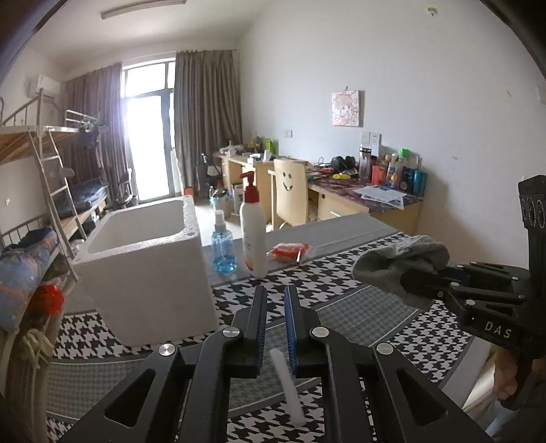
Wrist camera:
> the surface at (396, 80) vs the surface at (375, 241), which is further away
surface at (396, 80)
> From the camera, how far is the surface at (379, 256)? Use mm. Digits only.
156
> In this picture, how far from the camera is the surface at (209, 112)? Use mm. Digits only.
3076
